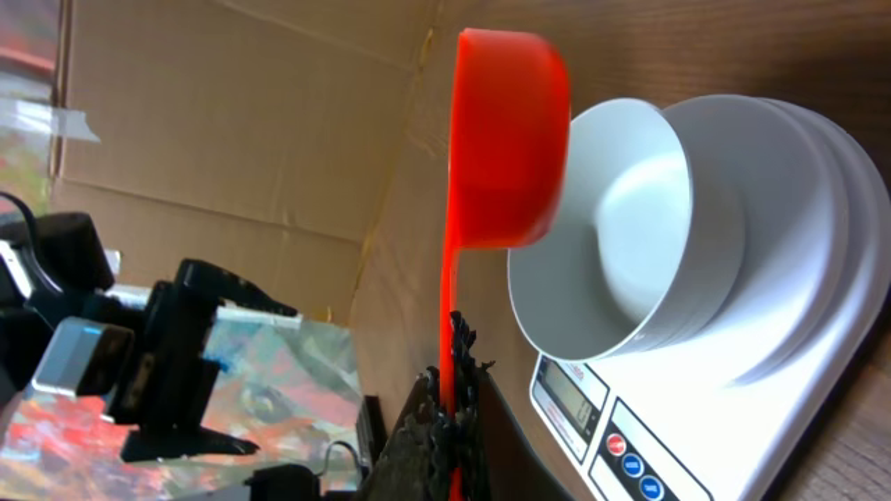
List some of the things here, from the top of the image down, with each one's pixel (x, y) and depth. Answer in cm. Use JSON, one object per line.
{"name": "cardboard sheet", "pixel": [261, 139], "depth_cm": 89.5}
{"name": "white plate", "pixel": [794, 199], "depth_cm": 16.5}
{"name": "white digital kitchen scale", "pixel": [716, 414], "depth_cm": 19.0}

